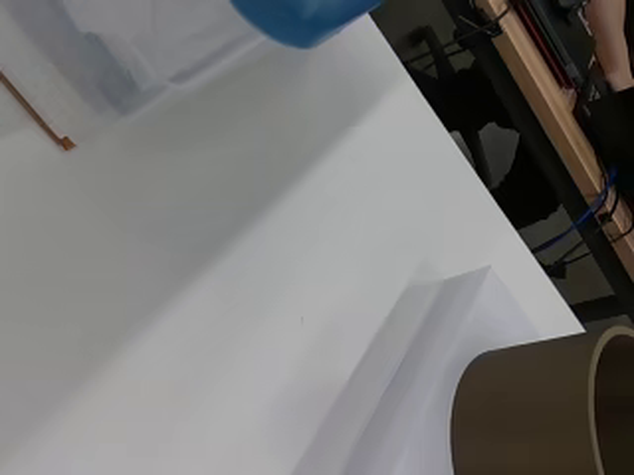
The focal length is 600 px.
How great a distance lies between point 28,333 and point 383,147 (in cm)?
35.6

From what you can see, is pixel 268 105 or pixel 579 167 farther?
pixel 579 167

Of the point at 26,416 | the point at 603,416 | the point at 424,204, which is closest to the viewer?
the point at 26,416

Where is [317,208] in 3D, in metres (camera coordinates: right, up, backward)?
(-0.002, 0.024, -0.485)

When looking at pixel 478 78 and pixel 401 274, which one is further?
pixel 478 78

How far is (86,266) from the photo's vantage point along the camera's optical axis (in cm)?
34.6

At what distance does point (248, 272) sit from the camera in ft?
1.379

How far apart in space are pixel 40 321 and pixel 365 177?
0.995 feet

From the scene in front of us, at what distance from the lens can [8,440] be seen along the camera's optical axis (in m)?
0.296

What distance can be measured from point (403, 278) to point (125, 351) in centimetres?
26.2

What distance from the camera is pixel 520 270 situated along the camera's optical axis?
67.0 centimetres

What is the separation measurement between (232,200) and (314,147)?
106 millimetres

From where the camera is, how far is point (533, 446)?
0.380 meters

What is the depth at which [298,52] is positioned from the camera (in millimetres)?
525

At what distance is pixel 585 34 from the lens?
49.03 inches

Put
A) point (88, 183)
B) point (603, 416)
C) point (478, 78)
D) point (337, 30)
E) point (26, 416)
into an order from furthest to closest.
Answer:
1. point (478, 78)
2. point (603, 416)
3. point (88, 183)
4. point (26, 416)
5. point (337, 30)

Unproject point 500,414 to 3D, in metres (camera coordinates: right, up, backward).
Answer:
(0.121, -0.119, -0.407)

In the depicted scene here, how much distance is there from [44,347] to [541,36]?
1.041m

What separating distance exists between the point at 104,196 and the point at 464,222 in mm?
380

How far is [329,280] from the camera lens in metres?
0.470

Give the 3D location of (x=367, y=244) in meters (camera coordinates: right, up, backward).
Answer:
(0.041, -0.006, -0.513)

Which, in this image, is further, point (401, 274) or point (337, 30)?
point (401, 274)

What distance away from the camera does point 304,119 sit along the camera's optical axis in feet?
1.656
